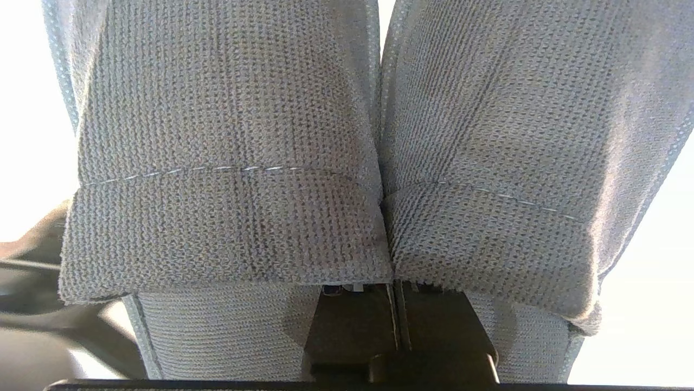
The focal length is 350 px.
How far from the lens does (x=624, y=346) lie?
0.508m

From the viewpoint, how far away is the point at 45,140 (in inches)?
18.10

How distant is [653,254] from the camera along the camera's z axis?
45.6cm

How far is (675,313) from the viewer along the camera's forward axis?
484mm

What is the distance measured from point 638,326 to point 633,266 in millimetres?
104

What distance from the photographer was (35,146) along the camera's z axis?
0.464 m

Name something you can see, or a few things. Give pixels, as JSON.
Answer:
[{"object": "slippers", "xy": [217, 163]}]

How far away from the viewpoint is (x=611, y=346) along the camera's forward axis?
510 mm

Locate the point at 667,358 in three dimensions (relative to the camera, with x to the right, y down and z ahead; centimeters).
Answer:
(47.4, 24.3, 51.0)

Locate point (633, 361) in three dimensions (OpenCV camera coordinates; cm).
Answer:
(43.0, 25.2, 51.6)

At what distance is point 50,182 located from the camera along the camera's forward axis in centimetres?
48.0

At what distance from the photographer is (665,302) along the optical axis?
479 mm
